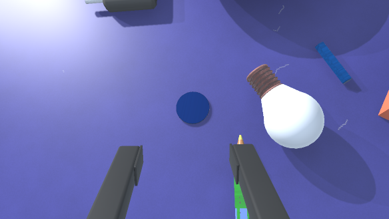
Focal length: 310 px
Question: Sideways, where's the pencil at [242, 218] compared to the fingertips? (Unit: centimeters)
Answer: right 3.3 centimeters

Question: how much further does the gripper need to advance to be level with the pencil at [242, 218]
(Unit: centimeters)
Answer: 1.4 centimeters

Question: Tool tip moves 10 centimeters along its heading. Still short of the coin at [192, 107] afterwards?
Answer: nope

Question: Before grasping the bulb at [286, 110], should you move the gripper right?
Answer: yep

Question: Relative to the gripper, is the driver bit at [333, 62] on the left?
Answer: nope

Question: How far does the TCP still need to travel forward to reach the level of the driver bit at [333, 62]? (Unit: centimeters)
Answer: 6.7 centimeters

